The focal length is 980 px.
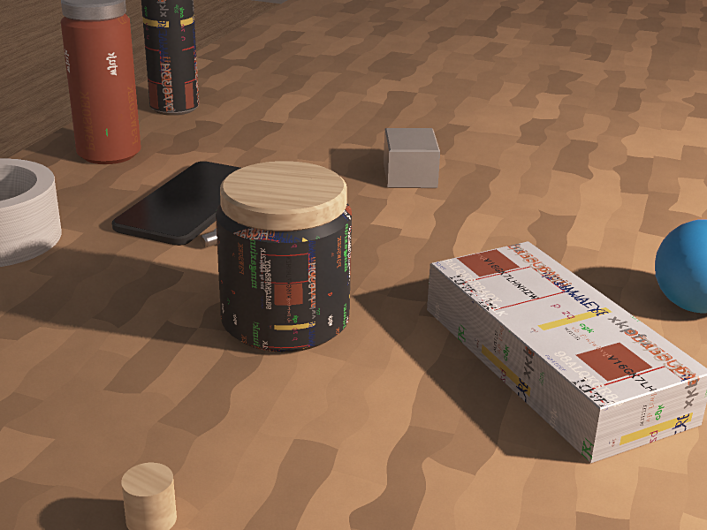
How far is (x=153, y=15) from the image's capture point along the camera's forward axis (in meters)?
0.994

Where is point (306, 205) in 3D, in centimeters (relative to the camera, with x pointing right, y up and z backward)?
(-2.9, 3.7, -60.7)

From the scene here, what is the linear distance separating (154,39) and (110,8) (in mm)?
148

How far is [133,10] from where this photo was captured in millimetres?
4449

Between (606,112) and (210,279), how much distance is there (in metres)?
0.552

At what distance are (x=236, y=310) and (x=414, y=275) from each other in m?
0.164

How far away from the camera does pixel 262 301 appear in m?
0.627

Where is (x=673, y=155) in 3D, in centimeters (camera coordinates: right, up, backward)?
(32.0, 11.0, -97.7)

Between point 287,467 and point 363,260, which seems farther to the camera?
point 363,260

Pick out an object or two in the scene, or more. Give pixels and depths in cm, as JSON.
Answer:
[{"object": "phone", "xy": [178, 206], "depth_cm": 82.7}, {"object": "cylinder", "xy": [149, 497], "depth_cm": 48.7}]

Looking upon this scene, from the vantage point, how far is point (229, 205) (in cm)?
61.4

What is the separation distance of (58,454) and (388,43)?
0.882 metres

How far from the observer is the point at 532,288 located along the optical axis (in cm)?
65.4

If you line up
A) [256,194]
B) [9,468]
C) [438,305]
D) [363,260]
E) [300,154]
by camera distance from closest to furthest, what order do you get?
1. [9,468]
2. [256,194]
3. [438,305]
4. [363,260]
5. [300,154]

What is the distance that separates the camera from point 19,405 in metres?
0.593

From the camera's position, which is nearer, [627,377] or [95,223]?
[627,377]

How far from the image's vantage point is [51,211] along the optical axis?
30.18 inches

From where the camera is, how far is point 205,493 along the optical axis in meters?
0.528
